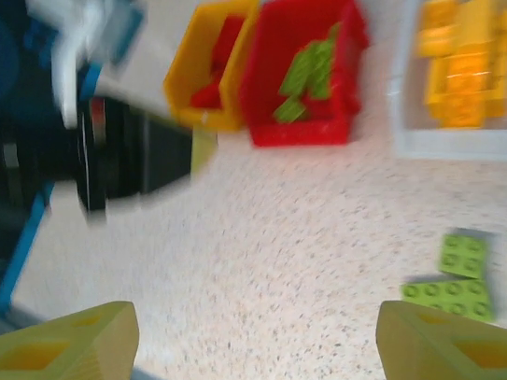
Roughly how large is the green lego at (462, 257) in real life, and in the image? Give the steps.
Physical size: about 3.2 cm
Edges: (460, 275), (466, 236)
Size in pixels = sqrt((466 - 460)^2 + (275 - 236)^2) = 39 px
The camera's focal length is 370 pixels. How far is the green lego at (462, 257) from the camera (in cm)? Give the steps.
Distance = focal length * physical size / size in pixels = 370 * 3.2 / 39 = 30.4 cm
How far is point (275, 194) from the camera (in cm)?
44.0
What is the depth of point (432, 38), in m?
0.340
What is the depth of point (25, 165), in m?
0.205
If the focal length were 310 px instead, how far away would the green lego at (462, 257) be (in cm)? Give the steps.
Distance = focal length * physical size / size in pixels = 310 * 3.2 / 39 = 25.4 cm
